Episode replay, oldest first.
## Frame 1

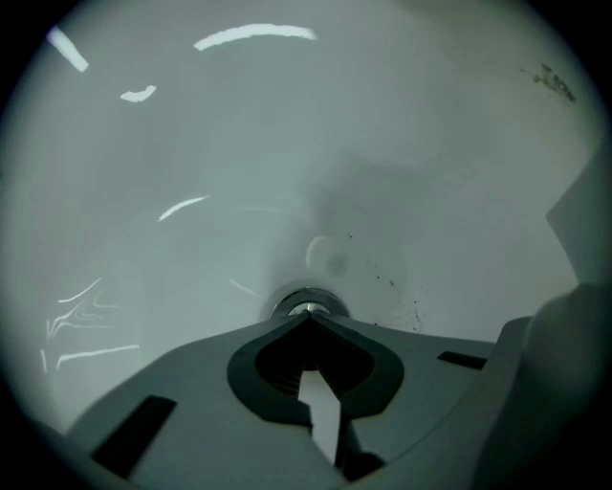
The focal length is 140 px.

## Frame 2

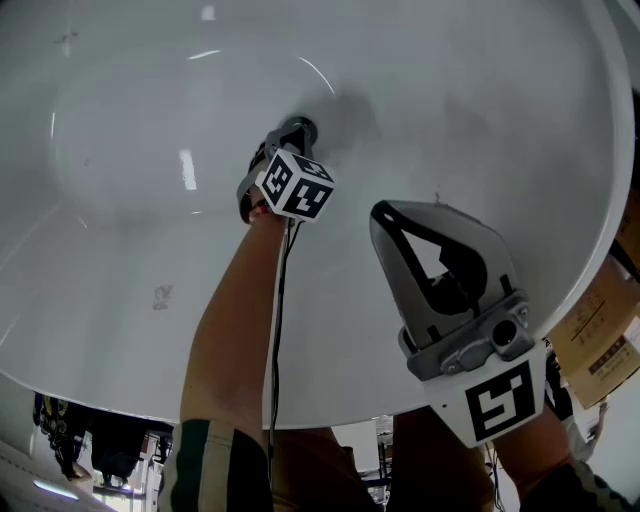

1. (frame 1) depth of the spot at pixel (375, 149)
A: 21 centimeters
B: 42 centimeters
A
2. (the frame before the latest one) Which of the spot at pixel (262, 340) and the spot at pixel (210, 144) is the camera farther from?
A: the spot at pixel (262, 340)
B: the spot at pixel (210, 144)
B
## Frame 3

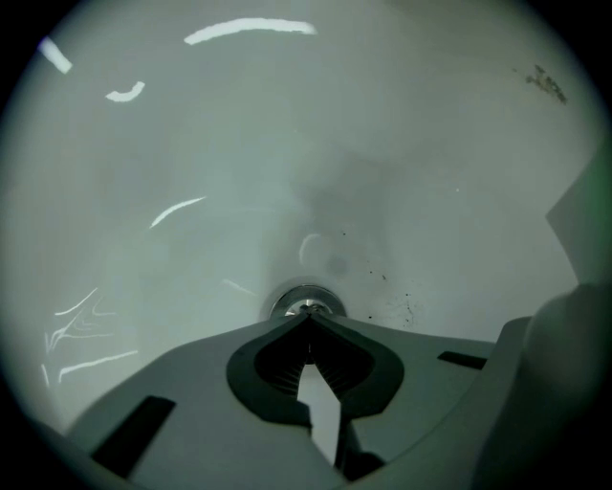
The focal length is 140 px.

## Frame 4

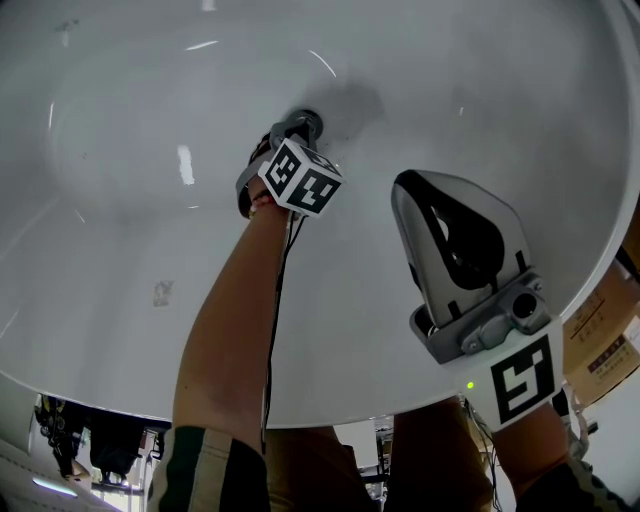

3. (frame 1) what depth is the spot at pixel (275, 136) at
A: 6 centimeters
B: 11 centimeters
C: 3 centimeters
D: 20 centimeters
D
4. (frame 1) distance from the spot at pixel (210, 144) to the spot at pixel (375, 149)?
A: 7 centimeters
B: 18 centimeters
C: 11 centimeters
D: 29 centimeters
D
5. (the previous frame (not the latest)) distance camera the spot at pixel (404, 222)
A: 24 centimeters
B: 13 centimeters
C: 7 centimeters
A
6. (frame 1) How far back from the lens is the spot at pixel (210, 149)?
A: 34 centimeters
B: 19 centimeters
B
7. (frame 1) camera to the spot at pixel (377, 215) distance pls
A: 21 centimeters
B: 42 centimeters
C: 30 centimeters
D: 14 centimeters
A
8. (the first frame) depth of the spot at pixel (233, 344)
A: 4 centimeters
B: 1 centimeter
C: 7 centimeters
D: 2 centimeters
C
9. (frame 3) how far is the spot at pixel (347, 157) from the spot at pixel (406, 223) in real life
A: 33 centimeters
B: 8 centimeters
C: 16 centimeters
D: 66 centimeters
C
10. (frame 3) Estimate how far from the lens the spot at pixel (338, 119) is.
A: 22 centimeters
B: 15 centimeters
A
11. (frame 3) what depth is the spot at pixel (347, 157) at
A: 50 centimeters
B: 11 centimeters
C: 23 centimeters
C
